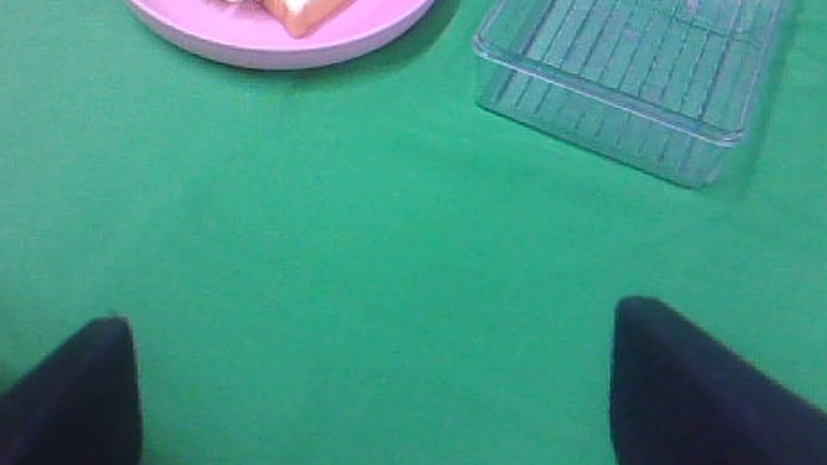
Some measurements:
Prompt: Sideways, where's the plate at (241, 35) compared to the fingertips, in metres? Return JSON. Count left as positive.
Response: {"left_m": 0.058}

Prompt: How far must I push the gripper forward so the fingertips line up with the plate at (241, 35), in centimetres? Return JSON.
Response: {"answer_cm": 37.3}

